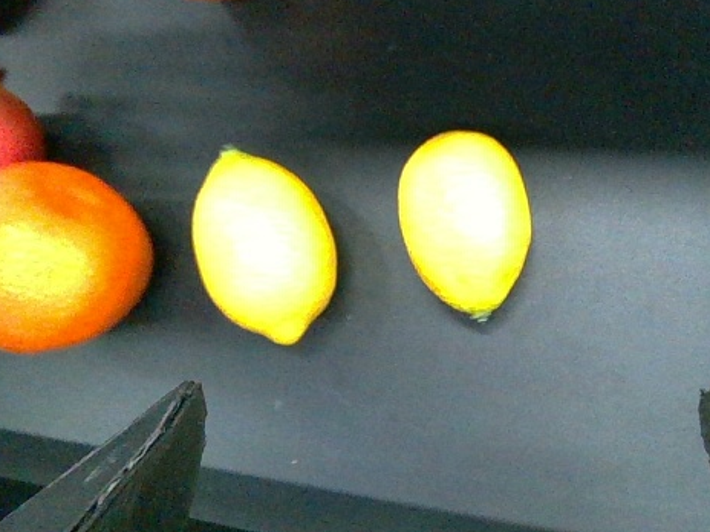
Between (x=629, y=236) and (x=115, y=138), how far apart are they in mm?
306

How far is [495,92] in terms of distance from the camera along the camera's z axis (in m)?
0.32

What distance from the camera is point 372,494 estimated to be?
0.30 m

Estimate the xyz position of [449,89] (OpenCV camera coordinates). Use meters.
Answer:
(0.052, -0.096, 0.330)

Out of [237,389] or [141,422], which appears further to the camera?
[237,389]

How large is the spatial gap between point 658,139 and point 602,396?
130mm

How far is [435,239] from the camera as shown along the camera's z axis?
0.875ft

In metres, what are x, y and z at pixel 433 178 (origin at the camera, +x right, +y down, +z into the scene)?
(0.036, -0.040, 0.274)

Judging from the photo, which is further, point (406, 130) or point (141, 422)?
point (406, 130)

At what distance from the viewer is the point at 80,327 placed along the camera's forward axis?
301 millimetres

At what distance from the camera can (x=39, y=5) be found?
1.390ft

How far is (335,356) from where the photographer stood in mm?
321

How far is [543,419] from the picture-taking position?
11.16 inches

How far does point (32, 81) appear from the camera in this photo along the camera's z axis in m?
0.41

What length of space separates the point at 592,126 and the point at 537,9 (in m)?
0.07

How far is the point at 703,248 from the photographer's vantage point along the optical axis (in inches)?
10.84

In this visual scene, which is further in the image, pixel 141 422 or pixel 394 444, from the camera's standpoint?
pixel 394 444

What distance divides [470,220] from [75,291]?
0.19 meters

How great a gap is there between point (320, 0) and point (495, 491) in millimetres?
291

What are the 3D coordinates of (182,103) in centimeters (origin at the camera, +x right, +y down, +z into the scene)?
(-10.5, -10.0, 38.0)

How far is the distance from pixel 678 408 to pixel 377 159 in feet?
0.64
